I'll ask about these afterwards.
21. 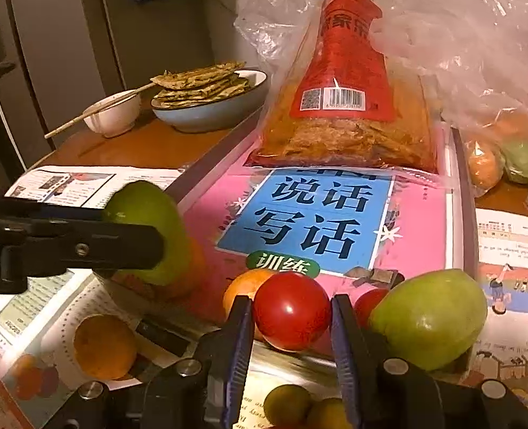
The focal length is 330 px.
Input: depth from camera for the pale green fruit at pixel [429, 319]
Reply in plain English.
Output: Looks like 10.4 centimetres.
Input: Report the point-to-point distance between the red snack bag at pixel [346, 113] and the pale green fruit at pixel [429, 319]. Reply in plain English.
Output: My estimate is 20.8 centimetres.
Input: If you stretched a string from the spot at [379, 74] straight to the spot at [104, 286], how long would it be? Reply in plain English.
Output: Looks like 29.6 centimetres.
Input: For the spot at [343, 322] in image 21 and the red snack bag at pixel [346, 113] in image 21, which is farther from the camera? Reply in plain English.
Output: The red snack bag at pixel [346, 113] in image 21.
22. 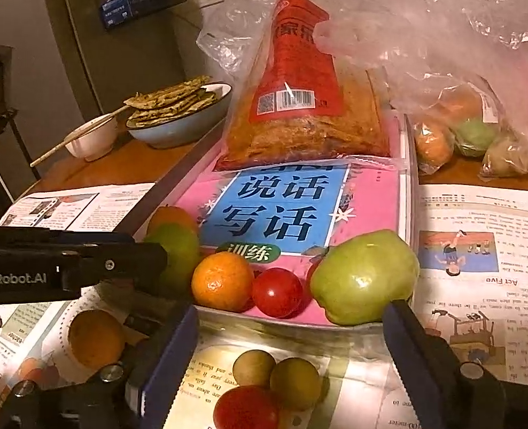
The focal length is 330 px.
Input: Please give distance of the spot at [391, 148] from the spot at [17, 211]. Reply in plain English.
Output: Around 59.3 centimetres.
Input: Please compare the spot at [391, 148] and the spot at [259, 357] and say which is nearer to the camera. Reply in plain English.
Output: The spot at [259, 357] is closer to the camera.
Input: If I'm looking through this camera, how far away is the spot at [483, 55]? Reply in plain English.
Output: The spot at [483, 55] sits about 20.0 centimetres away.
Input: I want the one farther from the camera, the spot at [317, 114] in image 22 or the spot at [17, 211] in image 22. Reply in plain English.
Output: The spot at [17, 211] in image 22 is further away.
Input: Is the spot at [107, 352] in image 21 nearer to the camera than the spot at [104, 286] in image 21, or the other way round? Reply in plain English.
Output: The spot at [107, 352] in image 21 sits closer.
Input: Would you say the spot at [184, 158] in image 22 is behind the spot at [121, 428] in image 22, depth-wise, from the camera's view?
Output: yes
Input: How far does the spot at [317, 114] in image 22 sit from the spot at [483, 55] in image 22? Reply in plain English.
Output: Just about 16.3 centimetres.
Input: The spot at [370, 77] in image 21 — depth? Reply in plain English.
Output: 27.7 centimetres, roughly.
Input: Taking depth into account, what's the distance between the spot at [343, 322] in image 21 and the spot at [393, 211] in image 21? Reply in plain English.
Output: 16.2 centimetres or so.
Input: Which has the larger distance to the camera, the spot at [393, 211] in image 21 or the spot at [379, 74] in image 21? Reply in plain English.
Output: Farther: the spot at [379, 74] in image 21
